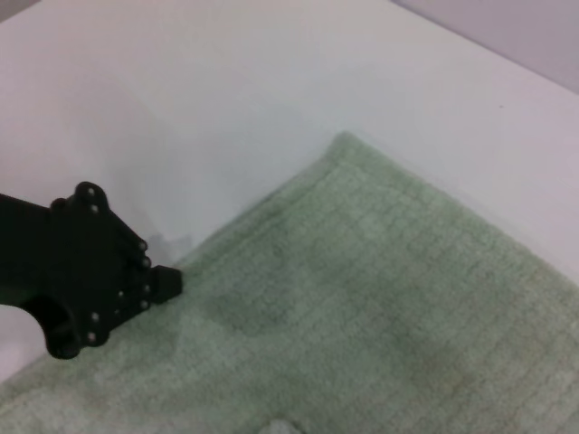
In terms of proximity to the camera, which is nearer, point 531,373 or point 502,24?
point 531,373

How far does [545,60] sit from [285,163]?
7.59 inches

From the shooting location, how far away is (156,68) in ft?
1.502

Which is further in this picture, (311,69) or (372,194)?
(311,69)

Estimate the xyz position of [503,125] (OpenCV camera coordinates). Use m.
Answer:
(0.137, -0.061, 0.363)

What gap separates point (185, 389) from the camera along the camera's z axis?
11.62 inches

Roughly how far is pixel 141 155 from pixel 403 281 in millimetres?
214

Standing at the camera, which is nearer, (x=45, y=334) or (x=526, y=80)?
(x=45, y=334)

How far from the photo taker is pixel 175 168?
39.1 cm

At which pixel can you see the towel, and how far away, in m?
(380, 308), 0.302 m

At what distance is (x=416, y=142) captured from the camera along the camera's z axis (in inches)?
14.46

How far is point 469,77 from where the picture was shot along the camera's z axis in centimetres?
39.2

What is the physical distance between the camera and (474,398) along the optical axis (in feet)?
0.880

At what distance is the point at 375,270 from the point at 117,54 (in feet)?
1.009

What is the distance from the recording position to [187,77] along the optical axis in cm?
44.5

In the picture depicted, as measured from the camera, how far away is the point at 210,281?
0.331 m

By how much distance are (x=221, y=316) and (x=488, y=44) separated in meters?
0.278

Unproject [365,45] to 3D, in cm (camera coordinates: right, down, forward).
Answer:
(5.5, -13.5, 43.0)
